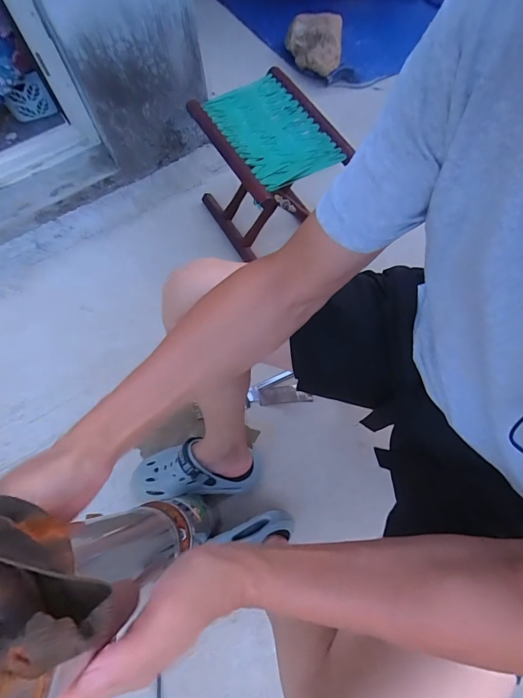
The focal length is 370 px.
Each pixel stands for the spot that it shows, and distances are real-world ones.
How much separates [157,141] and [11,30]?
364 mm

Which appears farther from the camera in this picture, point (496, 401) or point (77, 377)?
point (77, 377)

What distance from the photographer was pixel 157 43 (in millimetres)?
807

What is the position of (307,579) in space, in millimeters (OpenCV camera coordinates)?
(33, 168, 282)

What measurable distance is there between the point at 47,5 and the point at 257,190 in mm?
506

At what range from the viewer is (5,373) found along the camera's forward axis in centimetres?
88.2

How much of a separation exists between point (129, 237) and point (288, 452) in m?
0.74

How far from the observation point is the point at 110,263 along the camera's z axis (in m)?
1.01

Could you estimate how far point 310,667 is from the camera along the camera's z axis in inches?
15.42

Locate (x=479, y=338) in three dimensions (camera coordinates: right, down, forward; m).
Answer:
(0.167, -0.009, 0.293)

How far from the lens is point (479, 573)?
0.28 m

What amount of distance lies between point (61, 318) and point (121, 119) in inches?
20.28

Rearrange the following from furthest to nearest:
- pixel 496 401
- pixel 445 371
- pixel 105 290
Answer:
1. pixel 105 290
2. pixel 445 371
3. pixel 496 401

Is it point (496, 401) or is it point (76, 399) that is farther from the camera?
point (76, 399)

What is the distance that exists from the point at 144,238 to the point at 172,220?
101 mm

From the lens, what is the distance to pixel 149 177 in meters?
1.03

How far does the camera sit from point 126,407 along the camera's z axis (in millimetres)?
323

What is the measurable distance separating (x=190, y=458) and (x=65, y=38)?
85.7 centimetres

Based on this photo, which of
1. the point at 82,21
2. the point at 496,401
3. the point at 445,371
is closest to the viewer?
the point at 496,401

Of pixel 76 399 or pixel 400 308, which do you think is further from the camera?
pixel 76 399

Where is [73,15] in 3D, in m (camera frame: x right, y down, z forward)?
(-0.349, -0.620, 0.648)

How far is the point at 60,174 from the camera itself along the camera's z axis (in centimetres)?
96.2

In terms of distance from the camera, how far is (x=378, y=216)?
0.853 ft
